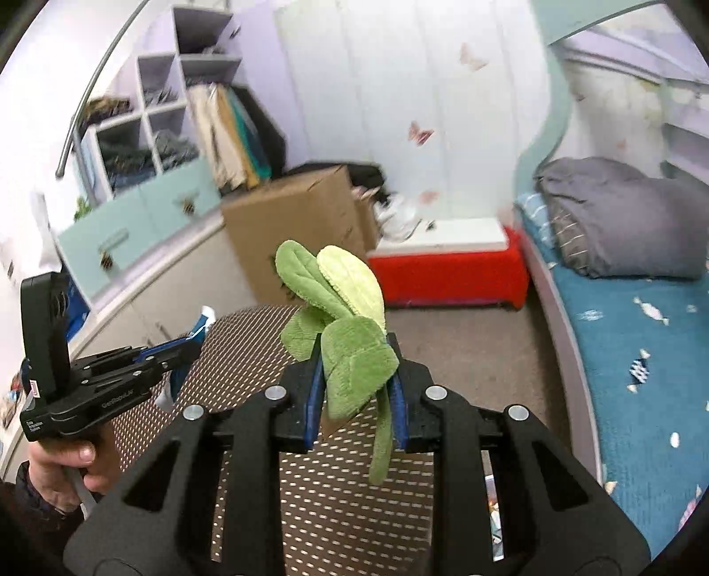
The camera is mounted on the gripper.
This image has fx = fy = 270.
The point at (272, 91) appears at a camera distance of 123.3 cm.
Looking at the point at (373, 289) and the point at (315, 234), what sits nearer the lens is the point at (373, 289).
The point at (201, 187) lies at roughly 99.5 cm from the camera.
